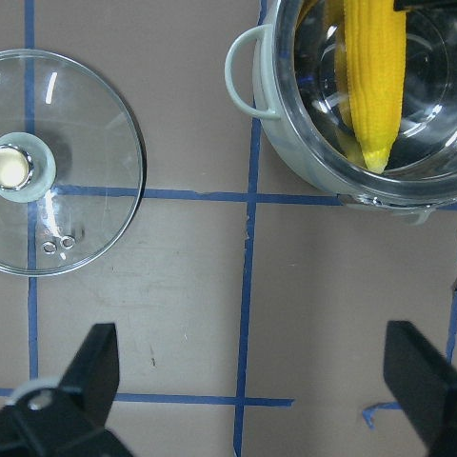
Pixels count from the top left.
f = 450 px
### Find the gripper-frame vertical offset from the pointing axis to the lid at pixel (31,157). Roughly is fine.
5 cm up

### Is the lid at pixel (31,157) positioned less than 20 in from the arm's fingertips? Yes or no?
Yes

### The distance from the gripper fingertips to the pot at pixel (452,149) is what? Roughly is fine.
34 cm

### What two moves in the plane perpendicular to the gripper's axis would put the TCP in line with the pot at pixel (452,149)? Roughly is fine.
20 cm right, then 6 cm up

